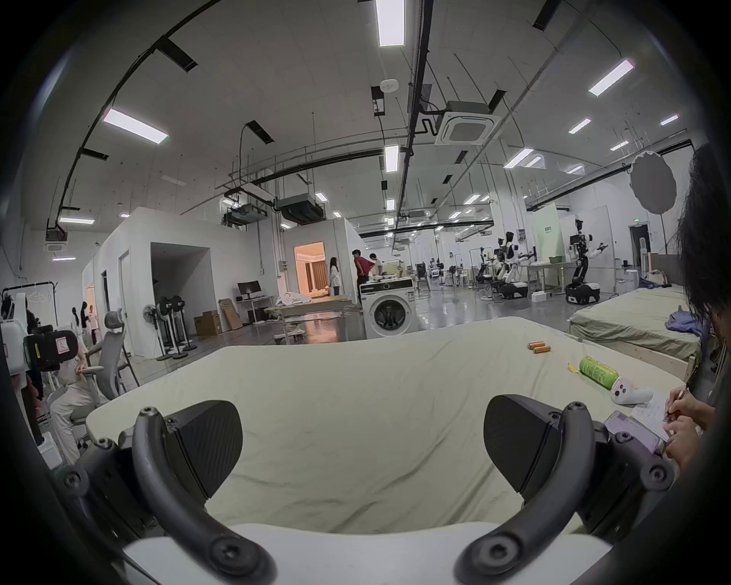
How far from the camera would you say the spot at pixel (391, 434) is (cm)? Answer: The spot at pixel (391, 434) sits about 43.4 cm away.
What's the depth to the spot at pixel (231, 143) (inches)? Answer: The spot at pixel (231, 143) sits about 178.1 in away.
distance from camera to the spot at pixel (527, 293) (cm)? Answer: The camera is 411.8 cm from the spot at pixel (527, 293).
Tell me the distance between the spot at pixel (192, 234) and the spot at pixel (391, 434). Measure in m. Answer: Around 6.196 m.
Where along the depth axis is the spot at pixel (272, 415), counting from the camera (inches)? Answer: Its depth is about 21.4 in.
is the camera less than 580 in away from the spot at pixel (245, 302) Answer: Yes.
